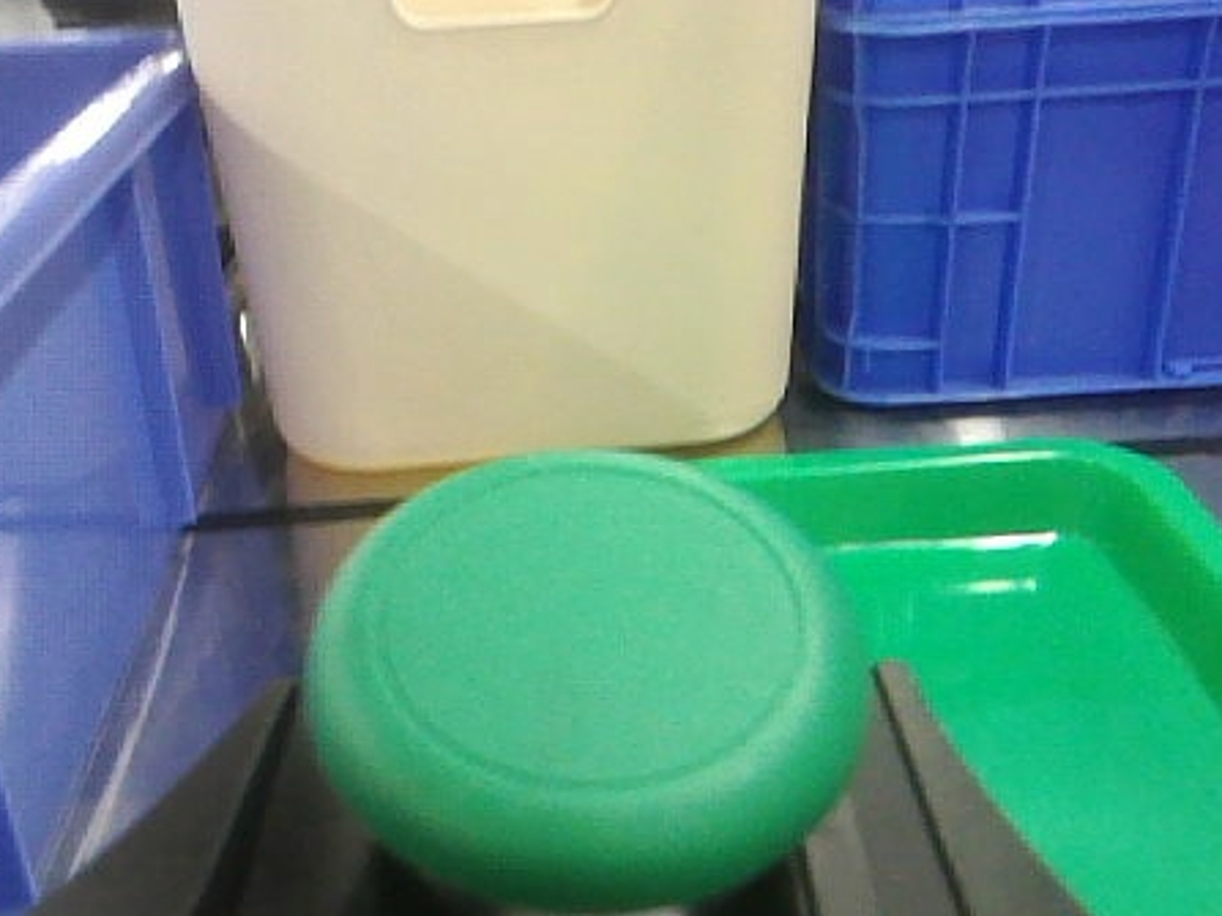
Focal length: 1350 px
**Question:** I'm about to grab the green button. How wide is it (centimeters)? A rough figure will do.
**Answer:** 4

